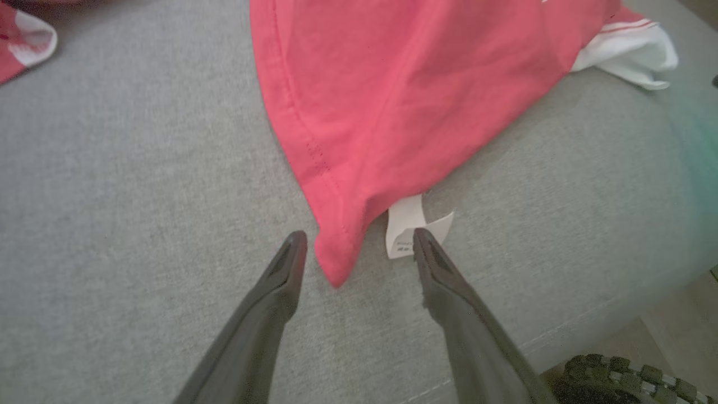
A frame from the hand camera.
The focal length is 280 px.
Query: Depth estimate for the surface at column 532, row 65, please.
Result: Its depth is about 16.5 cm.
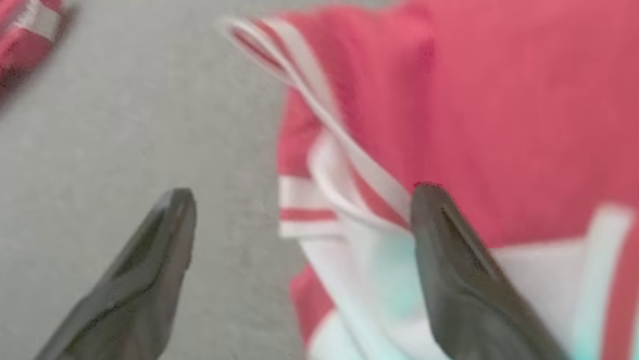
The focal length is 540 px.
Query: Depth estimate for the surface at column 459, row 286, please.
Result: Its depth is about 8.2 cm.
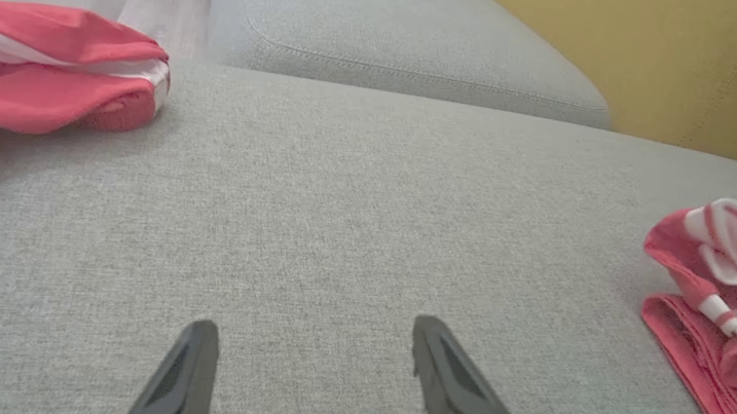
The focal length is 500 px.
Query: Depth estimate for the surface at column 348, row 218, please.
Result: Its depth is about 25.5 cm.
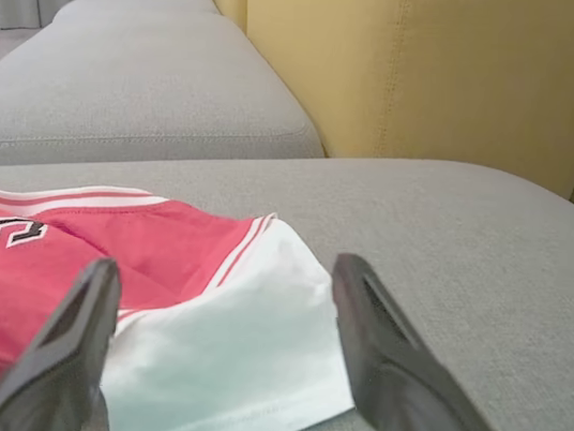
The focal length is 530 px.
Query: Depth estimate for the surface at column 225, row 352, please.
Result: Its depth is about 22.9 cm.
